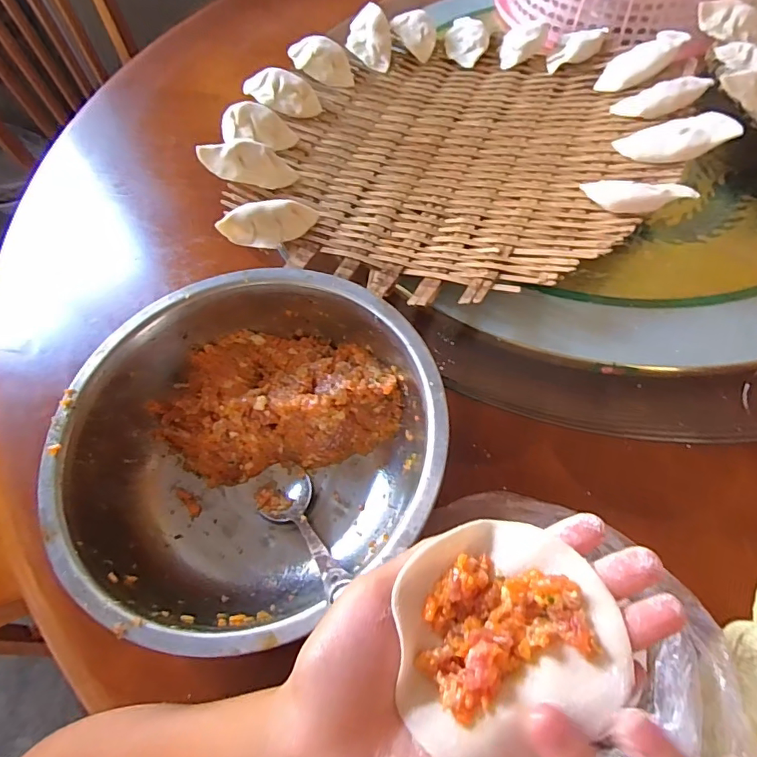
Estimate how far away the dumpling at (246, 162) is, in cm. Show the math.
Endpoints: (195, 152), (297, 174)
True size ~ 8.8 cm
Apparent size = sqrt((297 - 195)**2 + (174 - 152)**2) = 104 px
Focal length ~ 490 px
Distance from the camera = focal length * true size / apparent size = 490 * 8.8 / 104 = 41.5 cm
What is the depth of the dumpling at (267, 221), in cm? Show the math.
Endpoints: (214, 224), (315, 224)
True size ~ 8.0 cm
Apparent size = 315 - 214 = 101 px
Distance from the camera = focal length * true size / apparent size = 490 * 8.0 / 101 = 38.8 cm
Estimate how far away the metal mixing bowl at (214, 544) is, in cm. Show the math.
Endpoints: (39, 462), (445, 462)
True size ~ 26.9 cm
Apparent size = 445 - 39 = 406 px
Distance from the camera = focal length * true size / apparent size = 490 * 26.9 / 406 = 32.5 cm
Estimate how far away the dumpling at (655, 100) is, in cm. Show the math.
Endpoints: (617, 116), (710, 78)
True size ~ 8.5 cm
Apparent size = sqrt((710 - 617)**2 + (116 - 78)**2) = 100 px
Distance from the camera = focal length * true size / apparent size = 490 * 8.5 / 100 = 41.6 cm
